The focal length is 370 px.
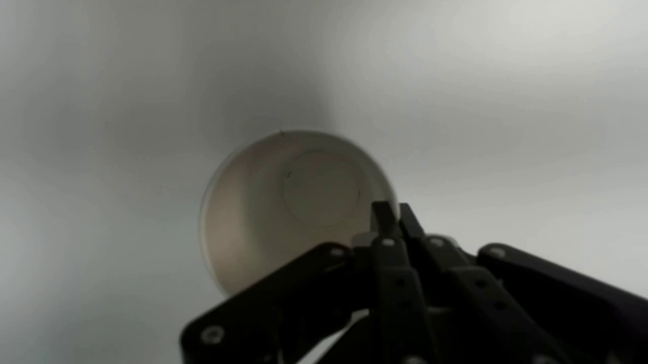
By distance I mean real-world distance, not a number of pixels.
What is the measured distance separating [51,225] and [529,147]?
37.8 centimetres

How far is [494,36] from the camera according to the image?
0.935 ft

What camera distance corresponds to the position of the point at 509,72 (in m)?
0.29

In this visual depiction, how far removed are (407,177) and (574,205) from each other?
152 millimetres

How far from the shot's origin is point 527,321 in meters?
0.08

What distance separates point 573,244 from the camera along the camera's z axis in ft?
1.08

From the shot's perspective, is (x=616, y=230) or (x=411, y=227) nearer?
(x=411, y=227)

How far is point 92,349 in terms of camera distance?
29.9 centimetres

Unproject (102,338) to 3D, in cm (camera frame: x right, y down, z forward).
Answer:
(-17.9, 12.4, 29.8)

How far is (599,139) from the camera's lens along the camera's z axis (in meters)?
0.31

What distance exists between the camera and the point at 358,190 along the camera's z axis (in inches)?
11.04

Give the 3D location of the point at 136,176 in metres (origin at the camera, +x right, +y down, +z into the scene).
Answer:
(-0.141, -0.005, 0.276)

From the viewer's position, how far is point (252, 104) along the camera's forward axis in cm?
27.5

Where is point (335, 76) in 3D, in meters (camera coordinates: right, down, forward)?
(0.007, -0.080, 0.278)

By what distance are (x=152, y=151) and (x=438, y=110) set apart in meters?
0.22

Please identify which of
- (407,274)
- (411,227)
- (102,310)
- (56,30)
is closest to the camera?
(407,274)

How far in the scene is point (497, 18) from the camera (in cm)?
28.2

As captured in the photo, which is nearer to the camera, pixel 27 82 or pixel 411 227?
pixel 411 227

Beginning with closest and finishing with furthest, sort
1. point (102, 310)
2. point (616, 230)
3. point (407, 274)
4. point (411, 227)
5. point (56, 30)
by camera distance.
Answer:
point (407, 274) → point (411, 227) → point (56, 30) → point (102, 310) → point (616, 230)

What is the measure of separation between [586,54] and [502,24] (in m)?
0.08

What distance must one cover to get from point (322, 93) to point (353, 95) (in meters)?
0.02

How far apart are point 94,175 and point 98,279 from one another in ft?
0.27

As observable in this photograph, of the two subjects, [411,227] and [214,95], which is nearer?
[411,227]
